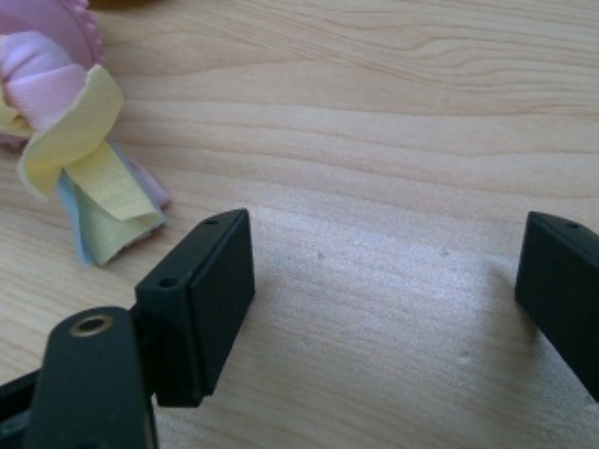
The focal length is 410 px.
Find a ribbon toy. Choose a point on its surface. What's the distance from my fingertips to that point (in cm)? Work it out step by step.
Where the fingertips would meet: at (385, 248), depth ~ 11.2 cm
Ribbon toy: at (45, 101), depth ~ 8.9 cm
Forward = object depth - fingertip depth = 8.9 - 11.2 = -2.3 cm
Right of the fingertips ~ -7.6 cm
Down from the fingertips ~ -3.3 cm
Total distance = sqrt(forward**2 + right**2 + down**2) = sqrt((-2.3)**2 + (-7.6)**2 + (-3.3)**2) = 8.6 cm
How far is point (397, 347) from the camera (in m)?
0.10
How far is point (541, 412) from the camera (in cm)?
9.1
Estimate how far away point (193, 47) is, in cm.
14.7
